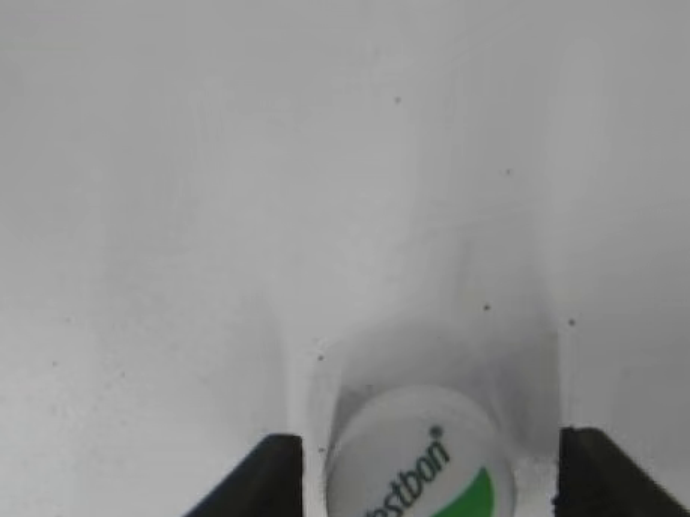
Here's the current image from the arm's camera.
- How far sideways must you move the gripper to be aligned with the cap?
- 2 mm left
